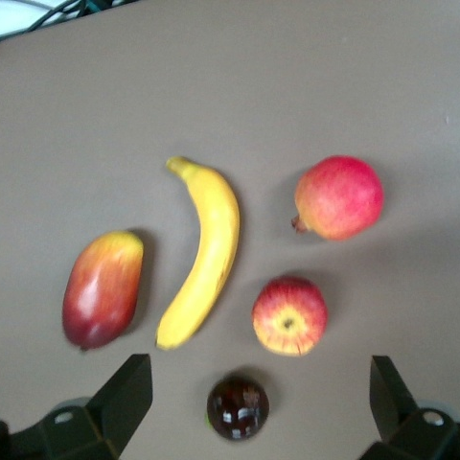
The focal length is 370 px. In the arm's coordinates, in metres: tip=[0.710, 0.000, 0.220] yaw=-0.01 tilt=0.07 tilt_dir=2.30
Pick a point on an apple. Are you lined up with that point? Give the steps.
Apple: at (290, 316)
Where the gripper would land: (281, 299)
Error right in the picture ≈ 0.008 m
Error up in the picture ≈ -0.015 m
Picture right, in the arm's axes = (cos(yaw), sin(yaw)) = (cos(-0.01), sin(-0.01)) = (1.000, -0.010)
Picture up, in the arm's axes = (-sin(yaw), cos(yaw)) = (0.010, 1.000)
Move = error right × picture right + error up × picture up = 0.008 × (1.000, -0.010) + (-0.015) × (0.010, 1.000) = (0.008, -0.015) m
New position = tip + move = (0.710, 0.000) + (0.008, -0.015) = (0.718, -0.015) m
Length of the move = √(0.008² + (-0.015)²) = 0.017 m
Lined up (within 0.02 m)? 0.017 < 0.02, so yes
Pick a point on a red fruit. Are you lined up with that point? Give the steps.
Red fruit: at (338, 197)
Where the gripper would land: (281, 299)
Error right in the picture ≈ 0.049 m
Error up in the picture ≈ 0.085 m
Picture right, in the arm's axes = (cos(yaw), sin(yaw)) = (cos(-0.01), sin(-0.01)) = (1.000, -0.010)
Picture up, in the arm's axes = (-sin(yaw), cos(yaw)) = (0.010, 1.000)
Move = error right × picture right + error up × picture up = 0.049 × (1.000, -0.010) + 0.085 × (0.010, 1.000) = (0.050, 0.085) m
New position = tip + move = (0.710, 0.000) + (0.050, 0.085) = (0.760, 0.085) m
Length of the move = √(0.050² + 0.085²) = 0.099 m
Lined up (within 0.02 m)? 0.099 ≥ 0.02, so no
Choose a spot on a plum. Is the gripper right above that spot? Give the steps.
Plum: at (238, 408)
Where the gripper would land: (281, 299)
Error right in the picture ≈ -0.043 m
Error up in the picture ≈ -0.105 m
Picture right, in the arm's axes = (cos(yaw), sin(yaw)) = (cos(-0.01), sin(-0.01)) = (1.000, -0.010)
Picture up, in the arm's axes = (-sin(yaw), cos(yaw)) = (0.010, 1.000)
Move = error right × picture right + error up × picture up = -0.043 × (1.000, -0.010) + (-0.105) × (0.010, 1.000) = (-0.044, -0.105) m
New position = tip + move = (0.710, 0.000) + (-0.044, -0.105) = (0.666, -0.105) m
Length of the move = √((-0.044)² + (-0.105)²) = 0.114 m
Lined up (within 0.02 m)? 0.114 ≥ 0.02, so no
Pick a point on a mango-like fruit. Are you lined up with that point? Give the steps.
Mango-like fruit: at (103, 287)
Where the gripper would land: (281, 299)
Error right in the picture ≈ -0.164 m
Error up in the picture ≈ 0.010 m
Picture right, in the arm's axes = (cos(yaw), sin(yaw)) = (cos(-0.01), sin(-0.01)) = (1.000, -0.010)
Picture up, in the arm's axes = (-sin(yaw), cos(yaw)) = (0.010, 1.000)
Move = error right × picture right + error up × picture up = -0.164 × (1.000, -0.010) + 0.010 × (0.010, 1.000) = (-0.164, 0.012) m
New position = tip + move = (0.710, 0.000) + (-0.164, 0.012) = (0.546, 0.012) m
Length of the move = √((-0.164)² + 0.012²) = 0.164 m
Lined up (within 0.02 m)? 0.164 ≥ 0.02, so no
